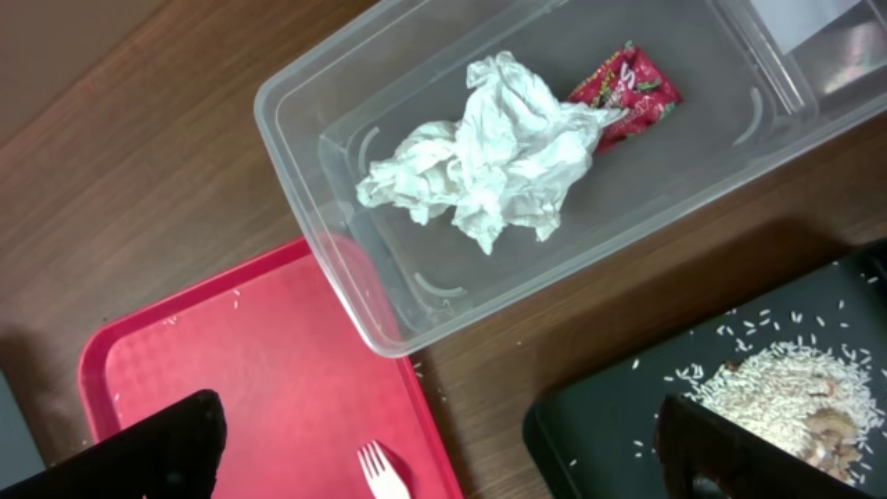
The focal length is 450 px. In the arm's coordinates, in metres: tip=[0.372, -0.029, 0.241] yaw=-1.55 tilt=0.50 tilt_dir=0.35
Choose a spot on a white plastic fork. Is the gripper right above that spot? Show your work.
White plastic fork: pixel (383, 477)
Going straight down, the gripper lands at: (494, 317)
Gap right in the picture ≈ -0.090 m
Gap up in the picture ≈ -0.134 m
Picture right, in the arm's axes = (cos(yaw), sin(yaw)) = (cos(-1.55), sin(-1.55)) = (0.021, -1.000)
Picture up, in the arm's axes = (-sin(yaw), cos(yaw)) = (1.000, 0.021)
Move = gap right × picture right + gap up × picture up = -0.090 × (0.021, -1.000) + (-0.134) × (1.000, 0.021) = (-0.136, 0.087) m
New position = tip + move = (0.372, -0.029) + (-0.136, 0.087) = (0.236, 0.058) m
Length of the move = √((-0.136)² + 0.087²) = 0.161 m
Lined up (within 0.02 m)? 0.161 ≥ 0.02, so no
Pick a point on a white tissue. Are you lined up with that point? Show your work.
White tissue: pixel (496, 164)
Going straight down, the gripper lands at: (494, 317)
Gap right in the picture ≈ 0.000 m
Gap up in the picture ≈ 0.101 m
Picture right, in the arm's axes = (cos(yaw), sin(yaw)) = (cos(-1.55), sin(-1.55)) = (0.021, -1.000)
Picture up, in the arm's axes = (-sin(yaw), cos(yaw)) = (1.000, 0.021)
Move = gap right × picture right + gap up × picture up = 0.000 × (0.021, -1.000) + 0.101 × (1.000, 0.021) = (0.101, 0.002) m
New position = tip + move = (0.372, -0.029) + (0.101, 0.002) = (0.473, -0.027) m
Length of the move = √(0.101² + 0.002²) = 0.101 m
Lined up (within 0.02 m)? 0.101 ≥ 0.02, so no
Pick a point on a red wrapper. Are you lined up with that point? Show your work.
Red wrapper: pixel (627, 85)
Going straight down, the gripper lands at: (494, 317)
Gap right in the picture ≈ 0.088 m
Gap up in the picture ≈ 0.157 m
Picture right, in the arm's axes = (cos(yaw), sin(yaw)) = (cos(-1.55), sin(-1.55)) = (0.021, -1.000)
Picture up, in the arm's axes = (-sin(yaw), cos(yaw)) = (1.000, 0.021)
Move = gap right × picture right + gap up × picture up = 0.088 × (0.021, -1.000) + 0.157 × (1.000, 0.021) = (0.159, -0.085) m
New position = tip + move = (0.372, -0.029) + (0.159, -0.085) = (0.531, -0.114) m
Length of the move = √(0.159² + (-0.085)²) = 0.180 m
Lined up (within 0.02 m)? 0.180 ≥ 0.02, so no
